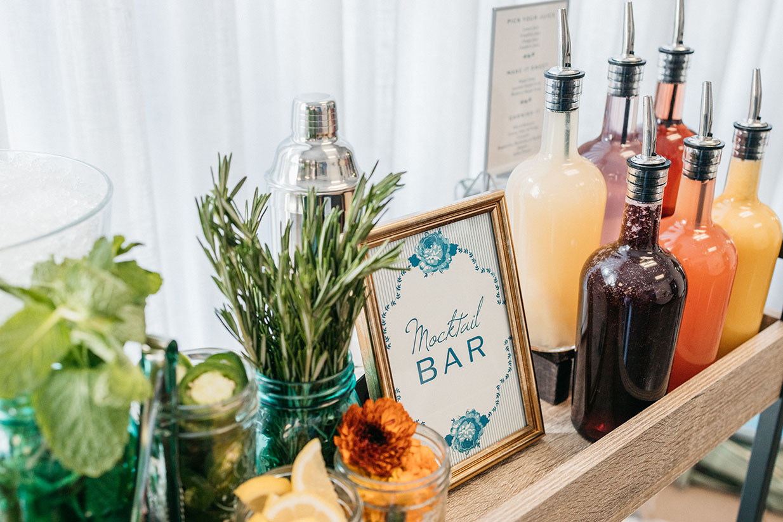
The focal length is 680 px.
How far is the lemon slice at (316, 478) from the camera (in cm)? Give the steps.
Opposite edges: (315, 438), (337, 509)
Physical size ≈ 4.1 cm
Size in the image = √((337 − 315)² + (509 − 438)²) = 74 px
Distance from the camera = focal length × physical size / size in the image = 680 × 4.1 / 74 = 37.7 cm
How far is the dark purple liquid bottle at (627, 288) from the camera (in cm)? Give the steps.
Opposite edges: (647, 95), (623, 423)
Physical size ≈ 26.2 cm
Size in the image = √((647 − 623)² + (423 − 95)²) = 329 px
Distance from the camera = focal length × physical size / size in the image = 680 × 26.2 / 329 = 54.2 cm
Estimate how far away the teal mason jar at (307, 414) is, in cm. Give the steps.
Opposite edges: (258, 372), (258, 473)
Physical size ≈ 6.3 cm
Size in the image = 473 − 372 = 101 px
Distance from the camera = focal length × physical size / size in the image = 680 × 6.3 / 101 = 42.4 cm
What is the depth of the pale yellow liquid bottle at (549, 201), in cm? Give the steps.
Opposite edges: (561, 8), (561, 352)
Physical size ≈ 29.8 cm
Size in the image = 352 − 8 = 344 px
Distance from the camera = focal length × physical size / size in the image = 680 × 29.8 / 344 = 58.9 cm
